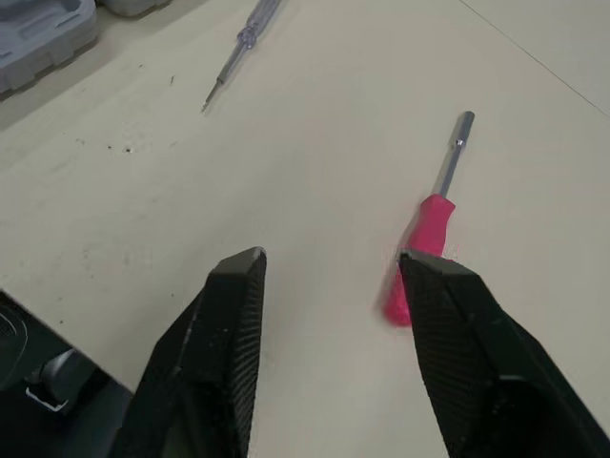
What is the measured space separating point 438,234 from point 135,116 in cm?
19.0

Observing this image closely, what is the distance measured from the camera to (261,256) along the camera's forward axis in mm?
114

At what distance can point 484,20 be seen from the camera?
319 mm

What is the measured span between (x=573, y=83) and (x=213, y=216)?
0.34 m

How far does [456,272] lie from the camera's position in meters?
0.08

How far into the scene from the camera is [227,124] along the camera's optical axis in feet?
0.74

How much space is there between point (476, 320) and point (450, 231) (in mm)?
191

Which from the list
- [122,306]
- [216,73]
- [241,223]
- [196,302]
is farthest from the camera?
[216,73]

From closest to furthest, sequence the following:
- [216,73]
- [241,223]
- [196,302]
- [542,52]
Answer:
1. [196,302]
2. [241,223]
3. [216,73]
4. [542,52]

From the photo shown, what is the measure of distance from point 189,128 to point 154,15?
8.4 centimetres

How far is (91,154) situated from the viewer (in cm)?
20.0

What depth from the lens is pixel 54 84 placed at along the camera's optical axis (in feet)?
0.67

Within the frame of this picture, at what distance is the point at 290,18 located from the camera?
263mm

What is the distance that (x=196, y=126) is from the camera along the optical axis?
0.22m

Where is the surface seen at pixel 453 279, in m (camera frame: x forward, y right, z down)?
(0.074, 0.029, 0.009)

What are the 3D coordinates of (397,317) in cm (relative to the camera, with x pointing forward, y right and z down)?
(20.0, 5.0, 4.5)

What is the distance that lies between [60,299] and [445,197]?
23.1cm

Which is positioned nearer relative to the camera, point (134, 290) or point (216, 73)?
point (134, 290)

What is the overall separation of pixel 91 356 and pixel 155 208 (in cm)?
7.9

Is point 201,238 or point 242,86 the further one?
point 242,86

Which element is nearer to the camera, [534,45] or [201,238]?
[201,238]

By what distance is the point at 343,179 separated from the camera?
0.23 metres

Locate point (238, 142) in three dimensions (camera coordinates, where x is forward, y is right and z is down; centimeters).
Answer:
(22.4, -4.0, -5.5)
